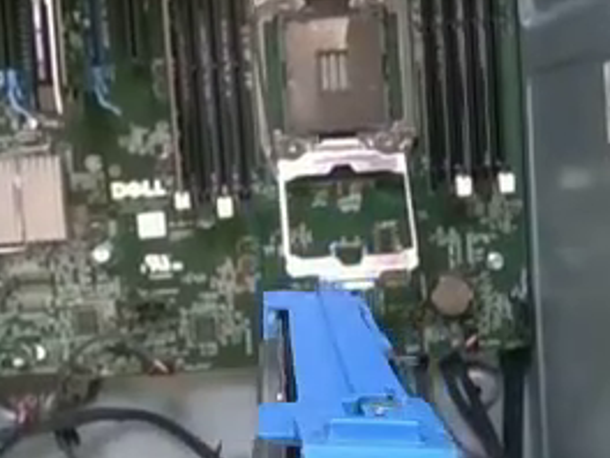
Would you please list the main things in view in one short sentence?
In view are a green circuit board with a processor socket, an open metal frame, long dark memory slots, a heatsink, some cables and a blue gripper part.

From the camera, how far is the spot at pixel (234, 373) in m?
0.470m

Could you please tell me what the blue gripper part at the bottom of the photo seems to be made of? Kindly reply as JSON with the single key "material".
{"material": "plastic"}

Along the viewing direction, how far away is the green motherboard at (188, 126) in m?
0.445m

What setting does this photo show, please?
The inside of a computer case

